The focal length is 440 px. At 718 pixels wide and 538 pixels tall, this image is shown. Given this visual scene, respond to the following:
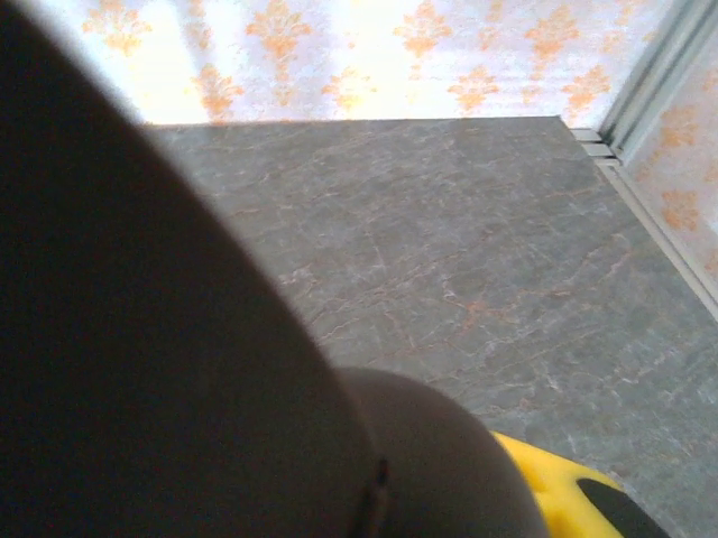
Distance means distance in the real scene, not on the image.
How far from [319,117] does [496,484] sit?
493 mm

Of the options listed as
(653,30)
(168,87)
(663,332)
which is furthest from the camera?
(653,30)

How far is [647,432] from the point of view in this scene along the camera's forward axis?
0.983 ft

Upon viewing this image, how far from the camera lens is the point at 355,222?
40.0 centimetres

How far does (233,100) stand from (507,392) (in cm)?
38.9

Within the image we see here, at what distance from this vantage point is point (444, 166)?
18.17 inches

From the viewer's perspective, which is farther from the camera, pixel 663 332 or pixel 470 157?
pixel 470 157

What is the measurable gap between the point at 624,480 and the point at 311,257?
272 millimetres

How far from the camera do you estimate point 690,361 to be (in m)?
0.338

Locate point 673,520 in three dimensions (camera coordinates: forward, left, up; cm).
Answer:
(26.6, -19.0, -15.6)

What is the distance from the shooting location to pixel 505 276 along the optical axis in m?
0.375

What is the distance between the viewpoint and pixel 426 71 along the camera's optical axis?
471 millimetres

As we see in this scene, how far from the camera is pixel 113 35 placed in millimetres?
397

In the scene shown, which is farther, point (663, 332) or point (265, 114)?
point (265, 114)

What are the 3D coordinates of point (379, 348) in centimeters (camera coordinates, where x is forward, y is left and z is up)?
(32.3, -1.2, -6.1)

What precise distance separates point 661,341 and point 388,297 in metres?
0.221

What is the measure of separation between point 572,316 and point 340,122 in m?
0.316

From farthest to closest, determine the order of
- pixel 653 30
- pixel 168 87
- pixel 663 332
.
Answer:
pixel 653 30, pixel 168 87, pixel 663 332

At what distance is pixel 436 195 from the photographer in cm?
43.2

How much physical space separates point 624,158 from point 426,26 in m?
0.316

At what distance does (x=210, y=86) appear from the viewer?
447 mm

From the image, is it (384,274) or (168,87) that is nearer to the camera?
(384,274)

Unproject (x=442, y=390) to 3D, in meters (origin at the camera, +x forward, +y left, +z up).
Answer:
(0.306, -0.055, -0.088)
